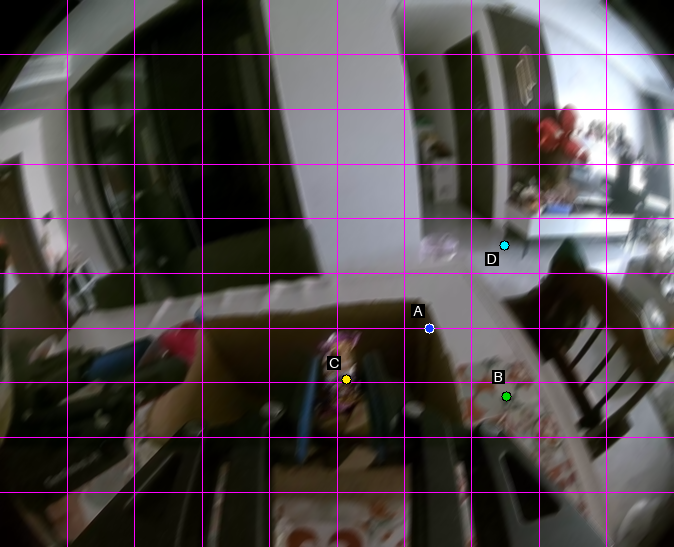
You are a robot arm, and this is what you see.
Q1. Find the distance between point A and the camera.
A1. 20.6 cm

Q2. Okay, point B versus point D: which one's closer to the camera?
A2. Point B

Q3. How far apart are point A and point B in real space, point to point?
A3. 18.6 cm

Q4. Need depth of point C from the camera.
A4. 10.7 cm

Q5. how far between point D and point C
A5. 247.4 cm

